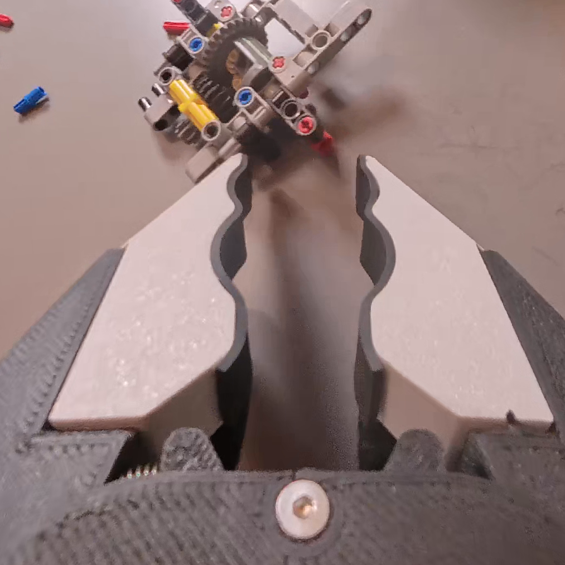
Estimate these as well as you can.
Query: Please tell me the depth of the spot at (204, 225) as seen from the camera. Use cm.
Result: 10.1
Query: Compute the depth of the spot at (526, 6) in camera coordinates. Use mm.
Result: 146
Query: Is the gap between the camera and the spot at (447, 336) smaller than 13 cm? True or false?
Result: True.
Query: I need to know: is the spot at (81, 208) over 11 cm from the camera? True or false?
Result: True.
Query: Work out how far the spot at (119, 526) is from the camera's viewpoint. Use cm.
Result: 5.5
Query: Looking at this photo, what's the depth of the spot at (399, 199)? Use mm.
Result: 107
